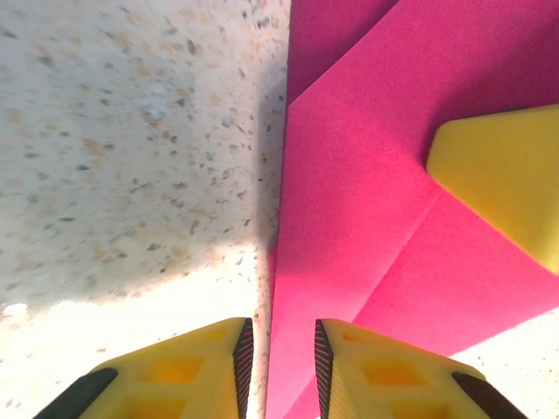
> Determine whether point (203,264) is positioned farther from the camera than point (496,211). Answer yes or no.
Yes.
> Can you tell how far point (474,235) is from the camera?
10 cm.
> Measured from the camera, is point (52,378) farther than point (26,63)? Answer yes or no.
Yes.
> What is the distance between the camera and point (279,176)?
11 cm.
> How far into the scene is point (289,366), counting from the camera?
13 cm.
